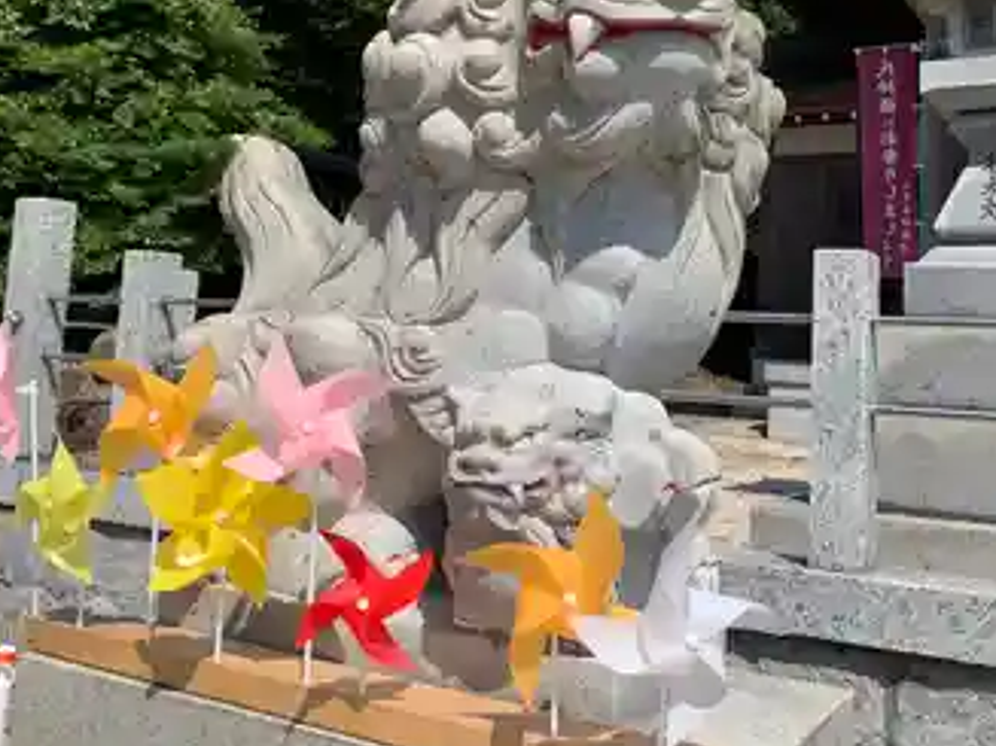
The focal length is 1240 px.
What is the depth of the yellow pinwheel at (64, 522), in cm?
247.9
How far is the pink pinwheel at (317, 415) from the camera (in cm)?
223.8
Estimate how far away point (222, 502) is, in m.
2.141
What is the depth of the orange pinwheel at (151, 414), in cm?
229.9
